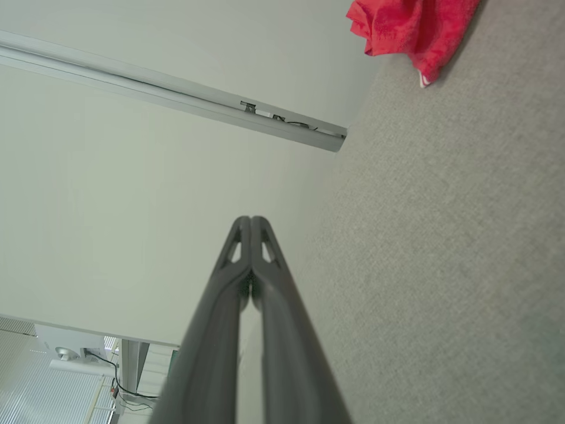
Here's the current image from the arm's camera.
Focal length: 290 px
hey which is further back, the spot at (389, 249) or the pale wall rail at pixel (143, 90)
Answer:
the pale wall rail at pixel (143, 90)
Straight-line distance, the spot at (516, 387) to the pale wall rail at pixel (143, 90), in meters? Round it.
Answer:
about 0.72 meters
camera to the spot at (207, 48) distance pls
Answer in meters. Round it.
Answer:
about 0.57 meters
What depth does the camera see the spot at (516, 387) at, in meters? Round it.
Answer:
about 0.14 meters
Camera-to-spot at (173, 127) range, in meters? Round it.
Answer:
about 0.66 meters
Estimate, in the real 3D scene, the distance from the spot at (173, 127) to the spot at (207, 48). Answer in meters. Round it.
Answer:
about 0.19 meters
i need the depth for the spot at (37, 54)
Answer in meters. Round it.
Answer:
about 0.55 meters
